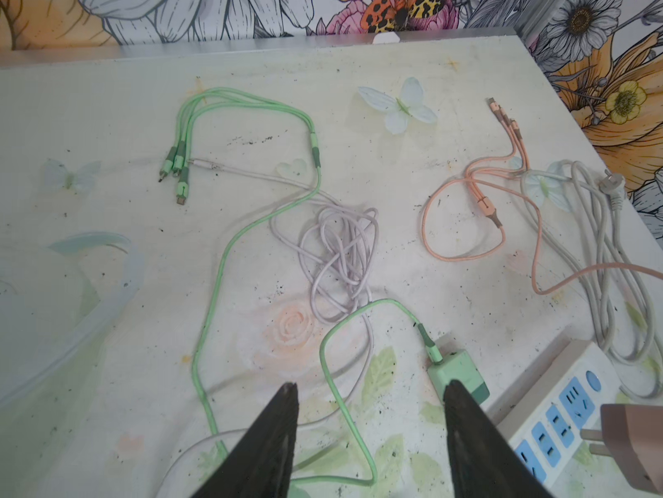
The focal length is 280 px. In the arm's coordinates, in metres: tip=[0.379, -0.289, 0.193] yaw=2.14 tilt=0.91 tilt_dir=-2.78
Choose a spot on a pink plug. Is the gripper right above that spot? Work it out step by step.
Pink plug: at (656, 440)
Where the gripper would land: (318, 384)
Gap right in the image ≈ 0.162 m
Gap up in the image ≈ -0.023 m
Image right, in the arm's axes = (cos(yaw), sin(yaw)) = (cos(2.14), sin(2.14)) = (-0.539, 0.842)
Image up, in the arm's axes = (-sin(yaw), cos(yaw)) = (-0.842, -0.539)
Move = gap right × image right + gap up × image up = 0.162 × (-0.539, 0.842) + (-0.023) × (-0.842, -0.539) = (-0.068, 0.149) m
New position = tip + move = (0.379, -0.289) + (-0.068, 0.149) = (0.311, -0.140) m
Distance to move = √((-0.068)² + 0.149²) = 0.164 m
Lined up (within 0.02 m)? 0.164 ≥ 0.02, so no
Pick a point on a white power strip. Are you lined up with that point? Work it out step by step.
White power strip: at (557, 401)
Where the gripper would land: (318, 384)
Gap right in the image ≈ 0.235 m
Gap up in the image ≈ -0.016 m
Image right, in the arm's axes = (cos(yaw), sin(yaw)) = (cos(2.14), sin(2.14)) = (-0.539, 0.842)
Image up, in the arm's axes = (-sin(yaw), cos(yaw)) = (-0.842, -0.539)
Move = gap right × image right + gap up × image up = 0.235 × (-0.539, 0.842) + (-0.016) × (-0.842, -0.539) = (-0.113, 0.206) m
New position = tip + move = (0.379, -0.289) + (-0.113, 0.206) = (0.266, -0.083) m
Distance to move = √((-0.113)² + 0.206²) = 0.235 m
Lined up (within 0.02 m)? 0.235 ≥ 0.02, so no
